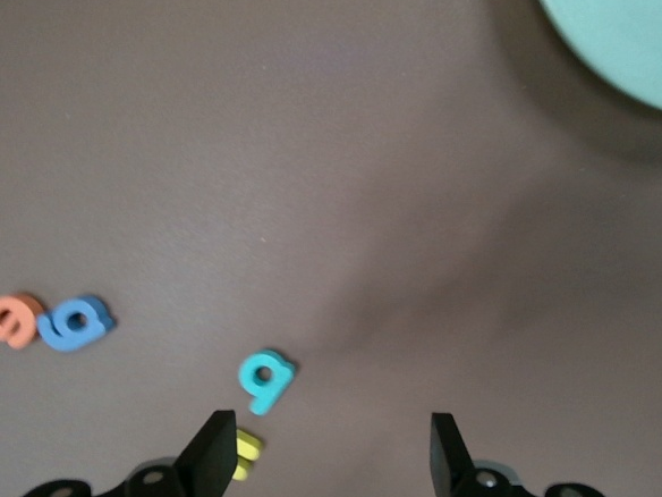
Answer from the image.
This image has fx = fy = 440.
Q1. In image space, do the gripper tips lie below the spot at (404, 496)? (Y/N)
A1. N.

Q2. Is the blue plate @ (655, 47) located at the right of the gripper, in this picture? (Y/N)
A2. Y.

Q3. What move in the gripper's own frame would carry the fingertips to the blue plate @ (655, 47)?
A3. 144 mm right, 157 mm up, 52 mm forward.

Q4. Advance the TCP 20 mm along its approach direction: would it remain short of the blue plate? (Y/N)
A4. Y.

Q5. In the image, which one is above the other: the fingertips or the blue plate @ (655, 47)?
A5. The blue plate @ (655, 47).

